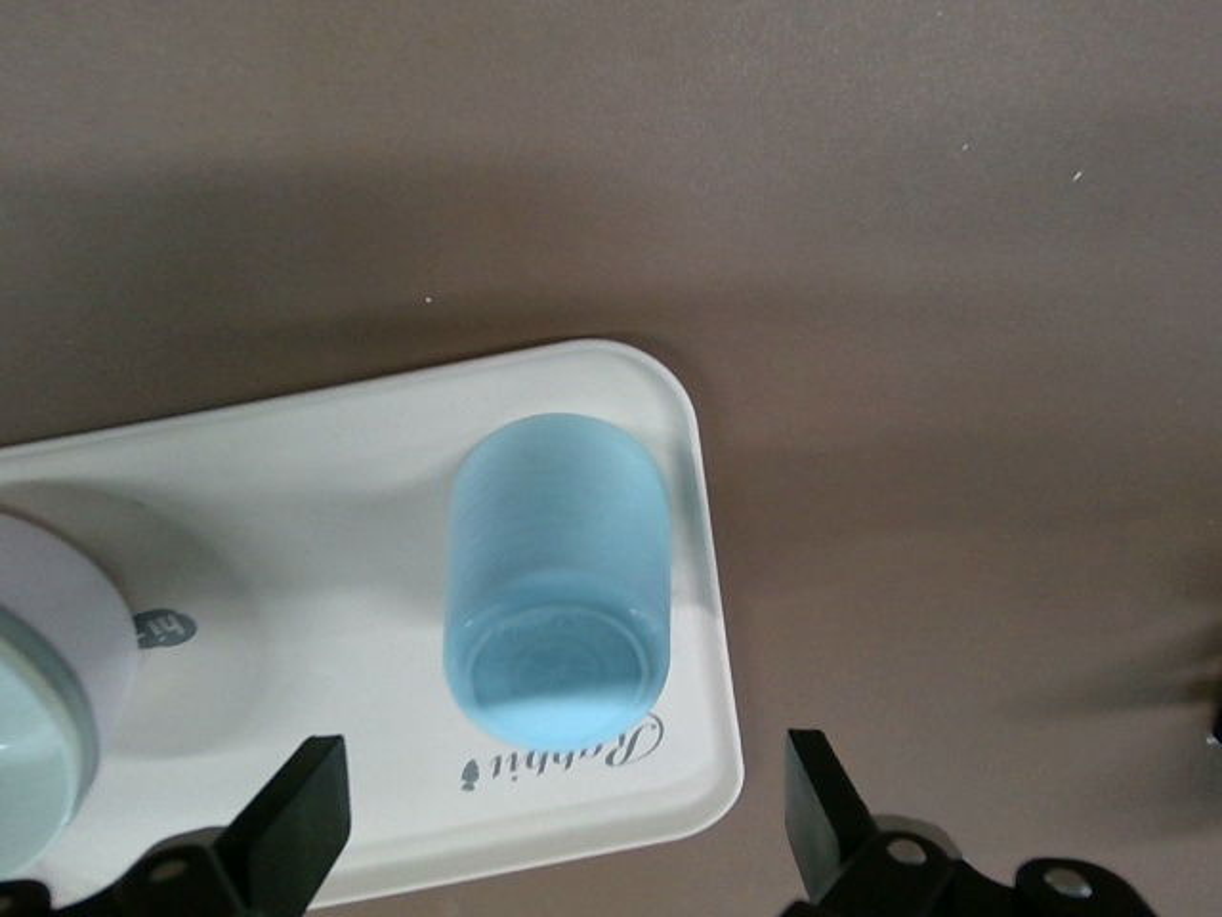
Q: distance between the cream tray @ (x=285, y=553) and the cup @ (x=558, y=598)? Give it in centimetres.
14
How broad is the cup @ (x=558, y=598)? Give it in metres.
0.06
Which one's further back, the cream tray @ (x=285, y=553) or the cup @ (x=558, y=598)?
cream tray
